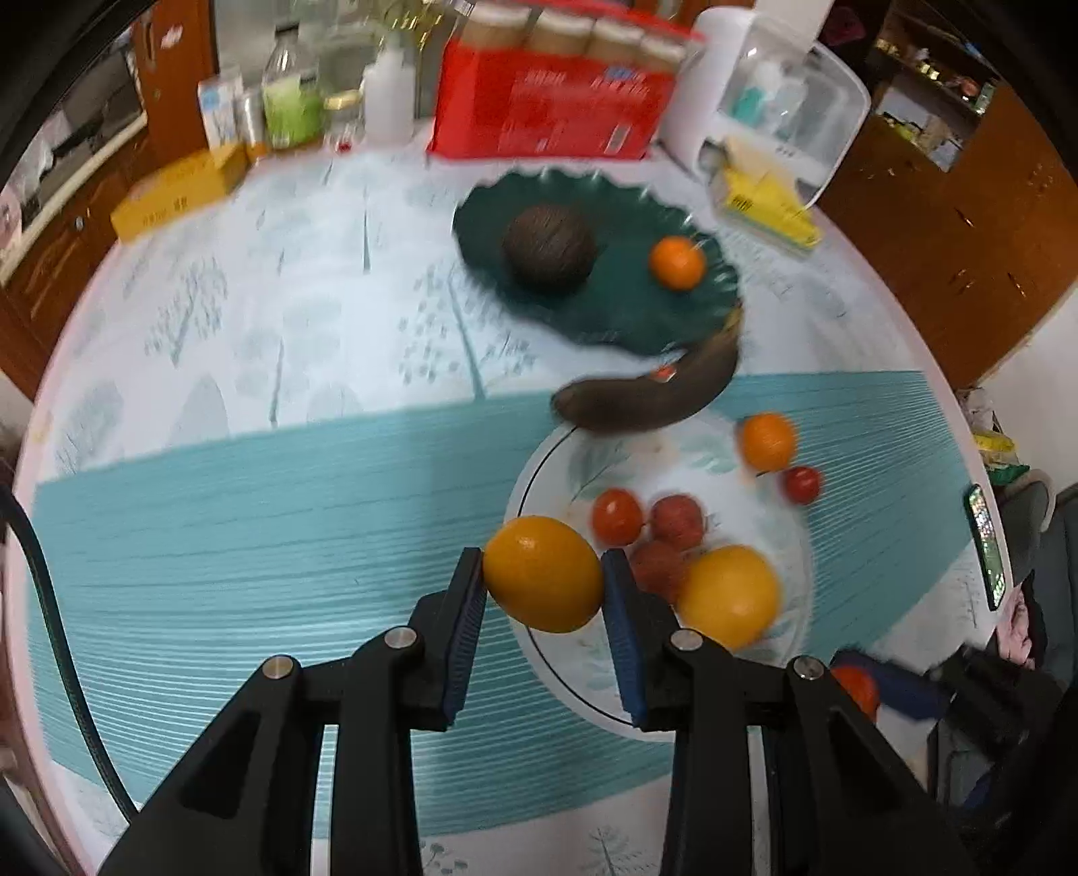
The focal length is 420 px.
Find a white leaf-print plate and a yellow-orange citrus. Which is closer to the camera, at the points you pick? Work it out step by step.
White leaf-print plate: at (540, 465), depth ≈ 22.5 cm
Yellow-orange citrus: at (543, 575), depth ≈ 9.9 cm
Depths: 9.9 < 22.5
Closer to the camera: yellow-orange citrus
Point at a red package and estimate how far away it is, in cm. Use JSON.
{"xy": [550, 115], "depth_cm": 33.4}
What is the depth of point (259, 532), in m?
0.18
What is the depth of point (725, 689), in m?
0.06
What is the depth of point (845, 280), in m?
0.42
